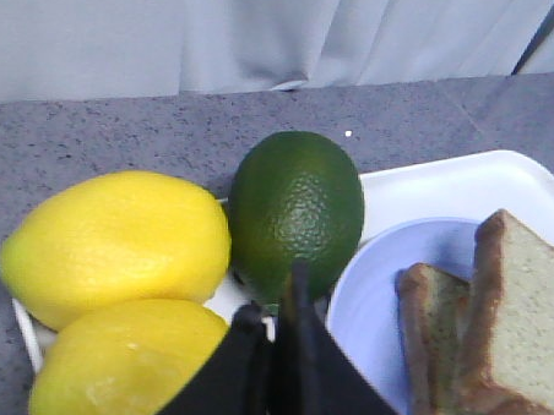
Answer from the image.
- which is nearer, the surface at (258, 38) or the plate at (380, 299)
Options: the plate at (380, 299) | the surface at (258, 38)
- the plate at (380, 299)
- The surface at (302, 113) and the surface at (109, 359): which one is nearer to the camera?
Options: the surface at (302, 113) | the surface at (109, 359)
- the surface at (109, 359)
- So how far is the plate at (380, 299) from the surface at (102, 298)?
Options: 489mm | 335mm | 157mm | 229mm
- 157mm
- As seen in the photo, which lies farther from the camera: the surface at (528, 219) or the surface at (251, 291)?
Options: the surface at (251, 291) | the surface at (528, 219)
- the surface at (528, 219)
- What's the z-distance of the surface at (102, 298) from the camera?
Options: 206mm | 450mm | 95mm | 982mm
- 206mm
